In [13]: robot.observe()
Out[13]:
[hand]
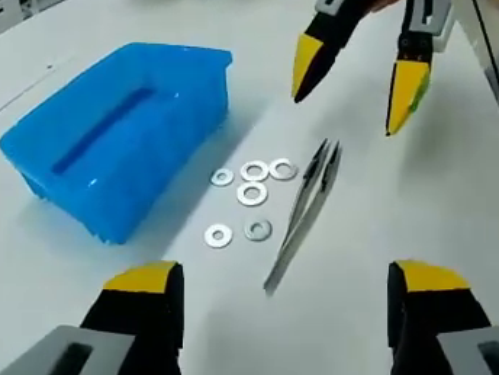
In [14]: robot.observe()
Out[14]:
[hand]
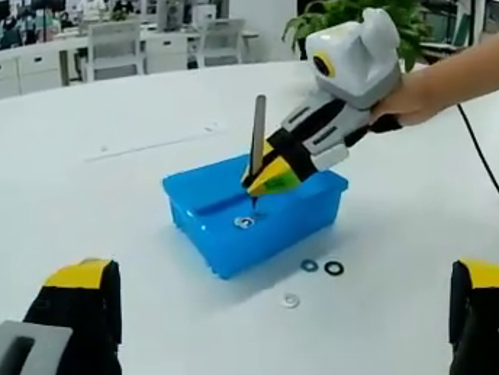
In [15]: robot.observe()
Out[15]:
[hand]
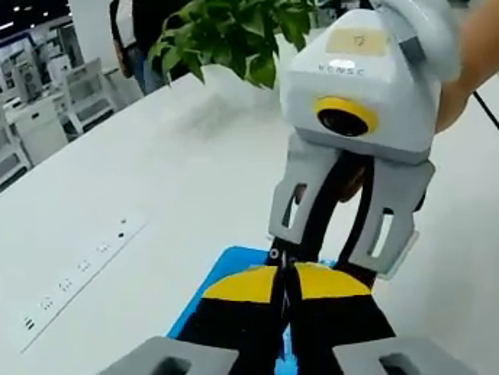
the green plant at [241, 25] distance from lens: 54cm
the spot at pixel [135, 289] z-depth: 33cm
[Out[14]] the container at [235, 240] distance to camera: 25cm
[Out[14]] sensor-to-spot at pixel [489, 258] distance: 26cm
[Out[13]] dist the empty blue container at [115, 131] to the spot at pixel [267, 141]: 14cm
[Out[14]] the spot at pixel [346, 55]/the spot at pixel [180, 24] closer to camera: the spot at pixel [346, 55]
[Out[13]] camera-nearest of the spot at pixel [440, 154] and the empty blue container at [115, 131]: the spot at pixel [440, 154]
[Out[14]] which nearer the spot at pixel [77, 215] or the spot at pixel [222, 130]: the spot at pixel [77, 215]
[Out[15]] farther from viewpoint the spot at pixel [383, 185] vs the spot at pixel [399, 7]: the spot at pixel [383, 185]
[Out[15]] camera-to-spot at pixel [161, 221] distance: 44cm
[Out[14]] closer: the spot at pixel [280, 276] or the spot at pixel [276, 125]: the spot at pixel [280, 276]
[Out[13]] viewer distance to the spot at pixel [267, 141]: 23cm
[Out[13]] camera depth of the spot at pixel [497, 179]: 18cm
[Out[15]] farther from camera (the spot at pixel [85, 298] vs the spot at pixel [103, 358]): the spot at pixel [85, 298]
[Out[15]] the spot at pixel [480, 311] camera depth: 20cm
